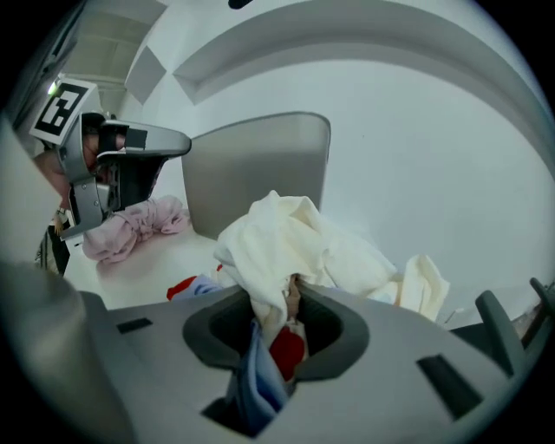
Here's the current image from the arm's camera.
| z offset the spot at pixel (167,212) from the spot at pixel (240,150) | 13.2 centimeters |
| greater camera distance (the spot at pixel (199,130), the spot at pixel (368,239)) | The spot at pixel (199,130) |
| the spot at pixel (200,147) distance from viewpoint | 22.2 centimeters |
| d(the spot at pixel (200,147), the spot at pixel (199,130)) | 48.0 centimeters |
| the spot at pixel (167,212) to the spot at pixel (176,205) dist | 4.6 centimeters |
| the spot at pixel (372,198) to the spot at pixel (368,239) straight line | 13.0 centimeters |
